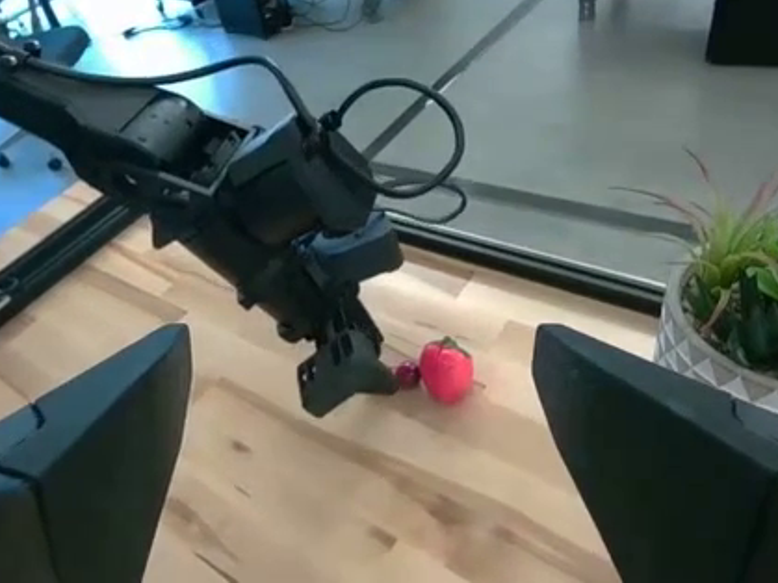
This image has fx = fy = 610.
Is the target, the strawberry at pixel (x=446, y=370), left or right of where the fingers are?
Right.
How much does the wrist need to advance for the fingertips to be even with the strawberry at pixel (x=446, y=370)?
12.6 in.
